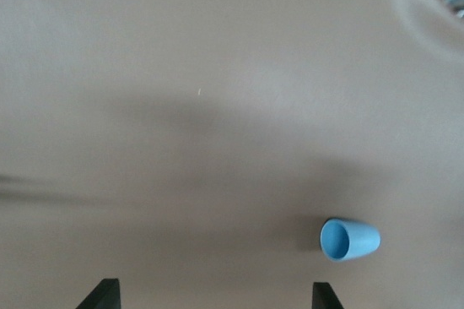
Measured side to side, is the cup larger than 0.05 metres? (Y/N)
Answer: Y
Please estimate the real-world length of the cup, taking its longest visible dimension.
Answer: 0.121 metres
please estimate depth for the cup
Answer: 0.635 metres
